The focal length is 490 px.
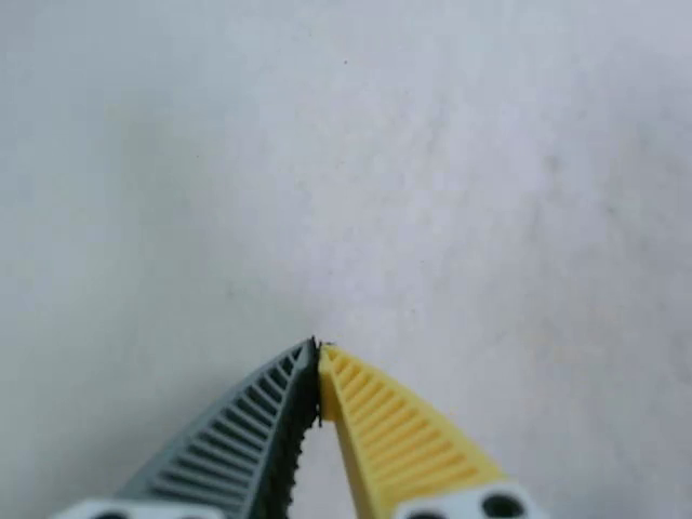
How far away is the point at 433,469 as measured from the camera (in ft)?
0.273

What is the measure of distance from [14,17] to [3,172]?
76 millimetres

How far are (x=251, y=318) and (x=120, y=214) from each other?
62mm

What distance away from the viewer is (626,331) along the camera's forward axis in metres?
0.155

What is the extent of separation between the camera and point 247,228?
0.557 ft

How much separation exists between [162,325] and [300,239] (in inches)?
2.09

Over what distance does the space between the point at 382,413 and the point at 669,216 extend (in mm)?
131

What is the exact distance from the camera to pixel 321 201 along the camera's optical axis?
17.2 centimetres

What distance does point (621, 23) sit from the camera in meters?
0.194

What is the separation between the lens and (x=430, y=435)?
0.092m

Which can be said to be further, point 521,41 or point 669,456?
point 521,41

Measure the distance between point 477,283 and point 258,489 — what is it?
0.103m

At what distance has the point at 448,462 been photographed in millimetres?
85

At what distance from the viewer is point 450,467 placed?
8.4 centimetres

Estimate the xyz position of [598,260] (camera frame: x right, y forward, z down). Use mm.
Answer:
(83, 162, -1)

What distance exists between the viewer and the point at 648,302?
15.7 cm

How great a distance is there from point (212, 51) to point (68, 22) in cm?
6.4

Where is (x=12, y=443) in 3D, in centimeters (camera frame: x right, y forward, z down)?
(-10.3, 14.9, 5.6)

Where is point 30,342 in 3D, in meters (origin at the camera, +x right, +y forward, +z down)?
(-0.103, 0.159, 0.026)
